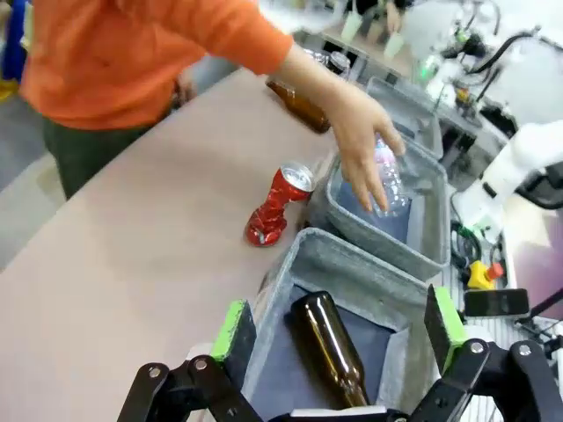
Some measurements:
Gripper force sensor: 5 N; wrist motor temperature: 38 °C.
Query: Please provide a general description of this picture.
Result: A person in an orange top reaches over a grey bin at a light-coloured table, on which various drink containers are being sorted, as seen from above a robot's gripper.
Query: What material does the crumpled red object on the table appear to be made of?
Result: It appears to be made of thin metal.
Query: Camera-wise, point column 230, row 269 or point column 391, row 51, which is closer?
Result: point column 230, row 269
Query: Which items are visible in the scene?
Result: Visible items include grey bins, brown bottles, a crushed red can, a clear plastic bottle, a person's arm and a gripper.
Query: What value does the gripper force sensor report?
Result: The gripper force sensor reports 5 N.
